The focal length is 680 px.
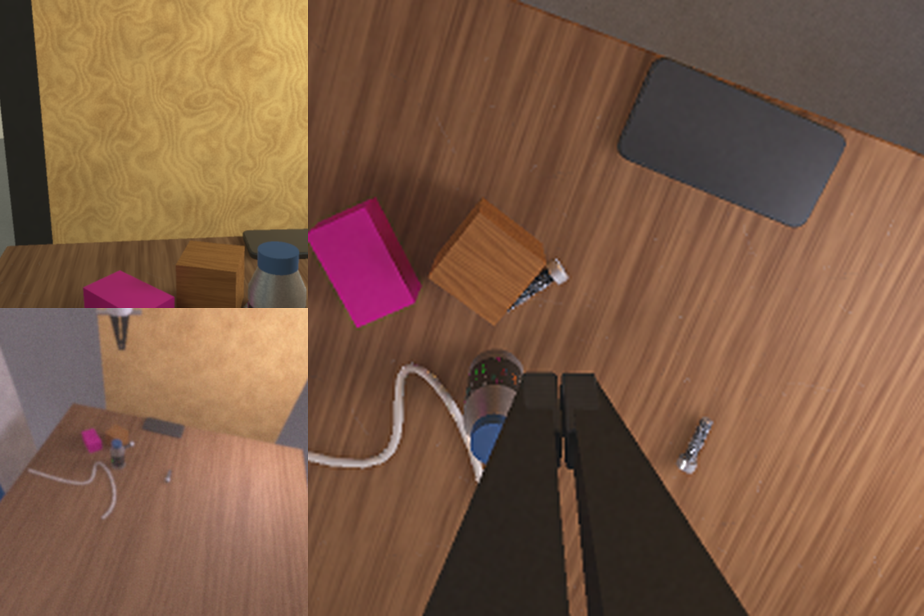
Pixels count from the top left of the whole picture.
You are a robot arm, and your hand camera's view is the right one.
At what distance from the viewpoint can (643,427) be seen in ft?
1.84

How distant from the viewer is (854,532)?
0.63 meters

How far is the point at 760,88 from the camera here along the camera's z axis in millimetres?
1209

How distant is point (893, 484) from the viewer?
2.021 feet
